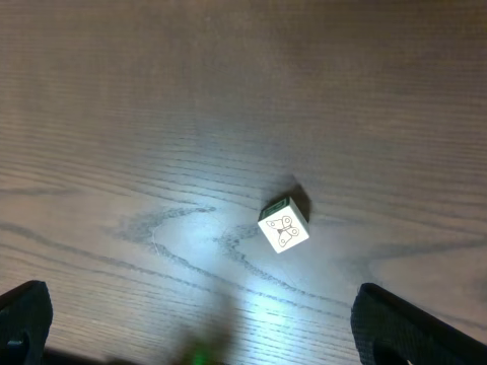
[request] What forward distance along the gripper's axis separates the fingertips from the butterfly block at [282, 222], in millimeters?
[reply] 148mm
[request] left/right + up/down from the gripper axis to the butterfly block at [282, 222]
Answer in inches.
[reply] 2.6in to the right / 2.7in down
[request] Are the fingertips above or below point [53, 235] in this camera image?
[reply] below
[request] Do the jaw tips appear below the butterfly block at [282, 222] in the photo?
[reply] yes
